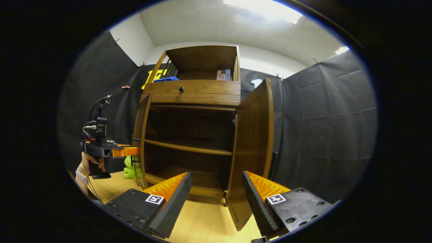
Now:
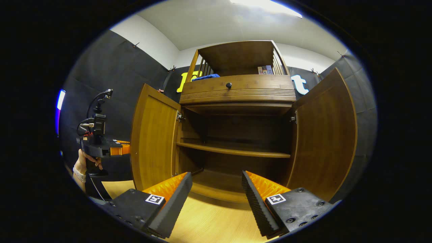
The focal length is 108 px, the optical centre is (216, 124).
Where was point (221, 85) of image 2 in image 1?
[175, 89]
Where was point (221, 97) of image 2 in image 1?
[174, 99]
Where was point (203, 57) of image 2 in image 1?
[170, 58]
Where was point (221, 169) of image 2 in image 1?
[178, 165]
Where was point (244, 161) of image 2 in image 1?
[198, 157]
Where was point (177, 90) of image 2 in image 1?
[142, 87]
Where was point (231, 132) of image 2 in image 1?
[186, 130]
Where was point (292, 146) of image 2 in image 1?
[233, 145]
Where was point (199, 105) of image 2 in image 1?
[155, 105]
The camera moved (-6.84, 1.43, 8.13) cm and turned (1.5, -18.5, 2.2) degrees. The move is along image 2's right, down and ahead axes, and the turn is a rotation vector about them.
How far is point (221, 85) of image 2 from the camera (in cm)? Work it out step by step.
In image 1: (175, 89)
Lens distortion: too large to triangulate
Depth: about 47.0 cm
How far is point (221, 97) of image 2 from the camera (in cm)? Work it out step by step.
In image 1: (174, 99)
Lens distortion: too large to triangulate
Depth: about 45.4 cm
